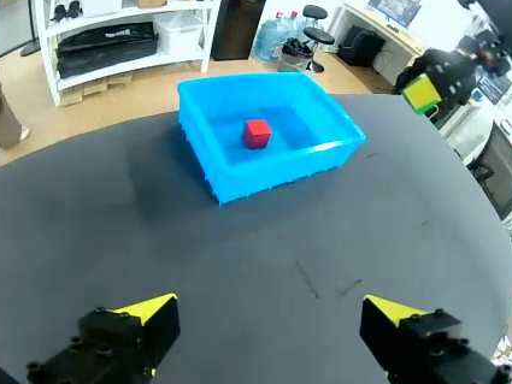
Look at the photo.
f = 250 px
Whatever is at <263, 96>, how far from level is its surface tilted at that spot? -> 85°.
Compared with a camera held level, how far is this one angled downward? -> 53°.
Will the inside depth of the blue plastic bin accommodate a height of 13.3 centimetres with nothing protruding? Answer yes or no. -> No.
